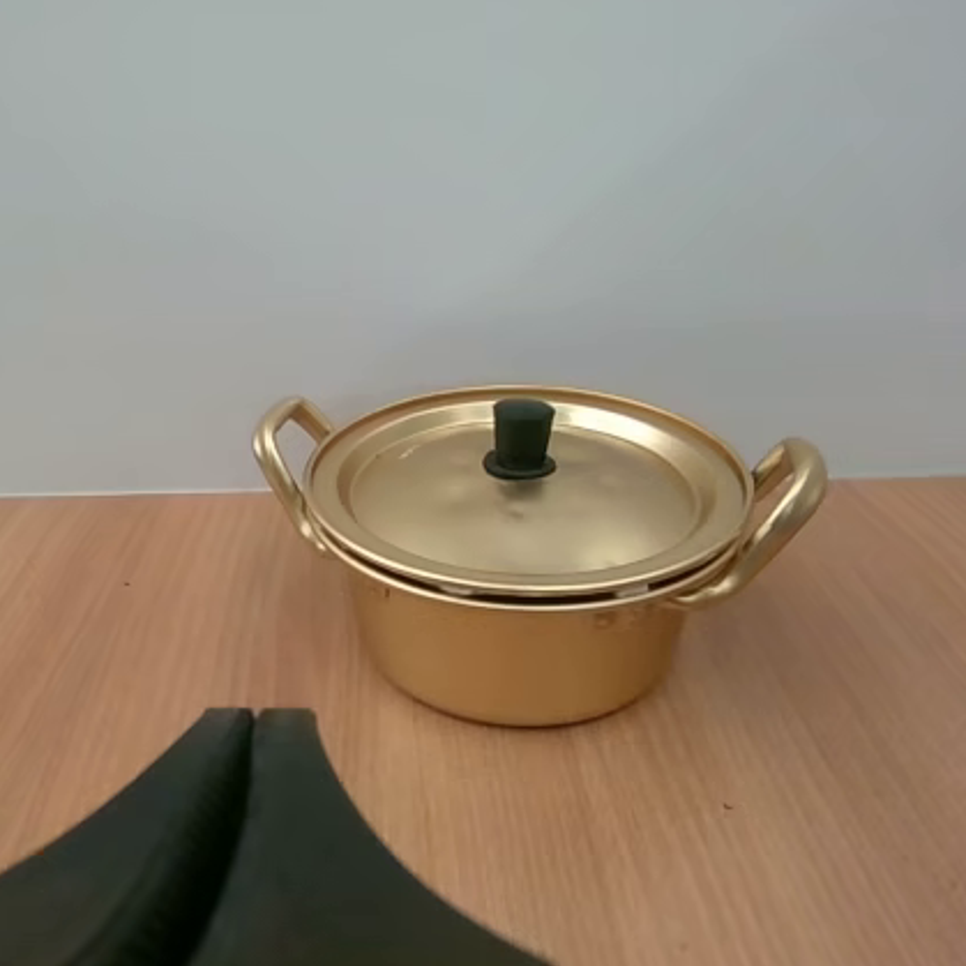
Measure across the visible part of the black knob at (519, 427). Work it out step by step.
Actual span ≈ 2.9 cm
Edges: (519, 400), (519, 478)
Span in pixels = 478 - 400 = 78 px
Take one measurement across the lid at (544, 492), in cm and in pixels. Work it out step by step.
Actual span ≈ 15.7 cm
Edges: (310, 492), (750, 492)
Span in pixels = 750 - 310 = 440 px
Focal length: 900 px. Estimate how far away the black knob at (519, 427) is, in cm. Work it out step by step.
Depth = focal length · actual span / span in pixels = 900 · 2.9 / 78 = 33.5 cm
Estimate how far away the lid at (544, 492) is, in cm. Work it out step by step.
Depth = focal length · actual span / span in pixels = 900 · 15.7 / 440 = 32.1 cm
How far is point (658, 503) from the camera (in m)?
0.318
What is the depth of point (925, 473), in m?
0.489
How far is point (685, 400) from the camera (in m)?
0.476
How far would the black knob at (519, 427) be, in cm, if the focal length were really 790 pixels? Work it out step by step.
Depth = focal length · actual span / span in pixels = 790 · 2.9 / 78 = 29.4 cm
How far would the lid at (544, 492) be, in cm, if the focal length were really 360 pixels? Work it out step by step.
Depth = focal length · actual span / span in pixels = 360 · 15.7 / 440 = 12.8 cm
